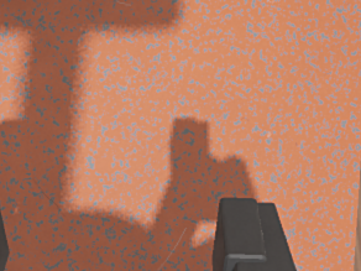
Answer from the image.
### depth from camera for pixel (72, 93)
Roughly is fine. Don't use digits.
nineteen centimetres

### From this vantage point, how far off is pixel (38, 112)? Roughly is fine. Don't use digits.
nineteen centimetres

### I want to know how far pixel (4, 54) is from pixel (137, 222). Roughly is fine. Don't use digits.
eight centimetres

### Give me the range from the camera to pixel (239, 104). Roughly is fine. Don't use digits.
twenty-one centimetres

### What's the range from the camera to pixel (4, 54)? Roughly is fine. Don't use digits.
nineteen centimetres

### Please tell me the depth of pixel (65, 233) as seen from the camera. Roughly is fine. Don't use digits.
nineteen centimetres

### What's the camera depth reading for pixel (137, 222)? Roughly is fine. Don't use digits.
twenty centimetres

